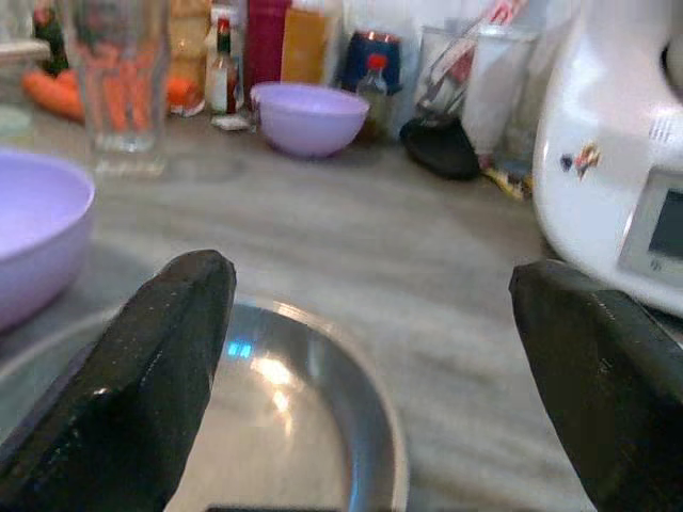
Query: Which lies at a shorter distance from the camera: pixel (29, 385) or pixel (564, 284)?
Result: pixel (564, 284)
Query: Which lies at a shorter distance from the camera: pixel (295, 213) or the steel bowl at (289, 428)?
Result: steel bowl at (289, 428)
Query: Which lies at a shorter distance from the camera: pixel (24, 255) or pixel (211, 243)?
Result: pixel (24, 255)
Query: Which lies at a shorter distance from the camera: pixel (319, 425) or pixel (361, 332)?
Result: pixel (319, 425)
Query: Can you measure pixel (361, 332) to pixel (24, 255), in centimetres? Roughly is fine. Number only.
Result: 17
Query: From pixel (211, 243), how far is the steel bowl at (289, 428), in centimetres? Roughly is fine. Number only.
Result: 18
